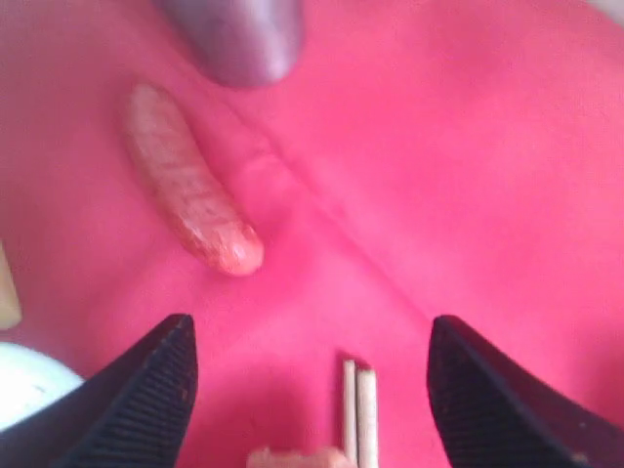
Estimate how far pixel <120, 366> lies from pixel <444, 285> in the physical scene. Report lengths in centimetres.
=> roughly 13.4 cm
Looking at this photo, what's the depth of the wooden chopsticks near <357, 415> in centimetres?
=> roughly 18.3 cm
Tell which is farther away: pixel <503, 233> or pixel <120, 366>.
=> pixel <503, 233>
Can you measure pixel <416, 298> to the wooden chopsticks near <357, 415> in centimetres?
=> roughly 4.9 cm
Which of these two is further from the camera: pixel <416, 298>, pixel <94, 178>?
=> pixel <94, 178>
